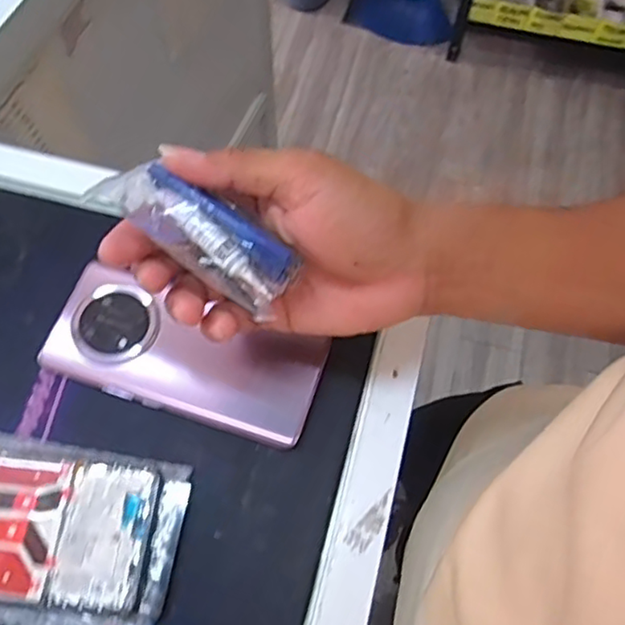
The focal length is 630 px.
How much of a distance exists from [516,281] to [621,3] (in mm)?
1689

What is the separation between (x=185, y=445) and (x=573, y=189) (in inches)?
63.16

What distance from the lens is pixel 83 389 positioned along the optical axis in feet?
1.216

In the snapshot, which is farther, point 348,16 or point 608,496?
point 348,16

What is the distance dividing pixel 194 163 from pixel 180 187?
1.4 centimetres

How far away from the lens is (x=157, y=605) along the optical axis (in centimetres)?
31.9

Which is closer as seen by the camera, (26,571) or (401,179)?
(26,571)

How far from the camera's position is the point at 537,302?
0.338 meters

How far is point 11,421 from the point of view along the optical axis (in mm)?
362

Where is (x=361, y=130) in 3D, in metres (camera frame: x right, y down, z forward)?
(0.130, -0.480, 1.659)

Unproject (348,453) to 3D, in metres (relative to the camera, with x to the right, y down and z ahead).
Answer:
(0.021, 0.082, 0.367)

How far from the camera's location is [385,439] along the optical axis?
36.7cm

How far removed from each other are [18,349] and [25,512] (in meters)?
0.102

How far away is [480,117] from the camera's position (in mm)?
1688

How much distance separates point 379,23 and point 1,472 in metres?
1.832

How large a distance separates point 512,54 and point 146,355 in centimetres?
171.0

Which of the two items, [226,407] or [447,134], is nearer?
[226,407]

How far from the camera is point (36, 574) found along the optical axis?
1.044ft

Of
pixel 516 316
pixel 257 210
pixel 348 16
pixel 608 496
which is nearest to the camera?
pixel 608 496

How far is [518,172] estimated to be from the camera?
5.476 ft

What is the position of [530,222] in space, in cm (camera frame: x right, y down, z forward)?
(11.5, -4.7, 33.3)

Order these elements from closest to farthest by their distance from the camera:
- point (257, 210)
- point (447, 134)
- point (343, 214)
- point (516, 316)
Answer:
point (343, 214) < point (257, 210) < point (516, 316) < point (447, 134)

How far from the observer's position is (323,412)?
14.60 inches
